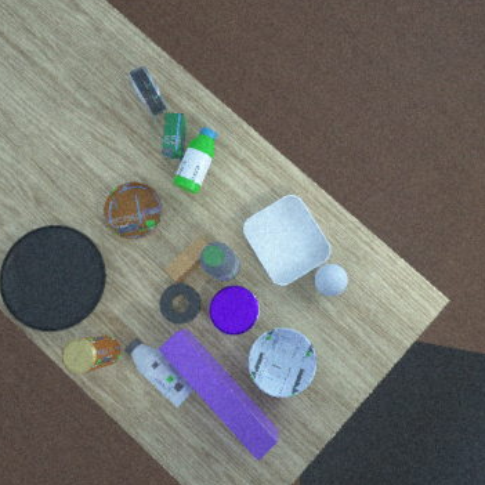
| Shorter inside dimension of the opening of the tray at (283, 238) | 114 millimetres |
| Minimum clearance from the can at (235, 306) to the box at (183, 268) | 60 millimetres |
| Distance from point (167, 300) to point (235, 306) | 121 millimetres |
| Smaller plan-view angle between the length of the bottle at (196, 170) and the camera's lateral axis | 67 deg |
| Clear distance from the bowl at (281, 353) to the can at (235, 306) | 21 millimetres |
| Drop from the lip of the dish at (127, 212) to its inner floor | 17 millimetres |
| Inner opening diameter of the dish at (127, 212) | 102 millimetres |
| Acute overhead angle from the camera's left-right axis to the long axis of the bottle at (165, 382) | 42 deg |
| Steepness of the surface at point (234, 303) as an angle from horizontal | 0 deg |
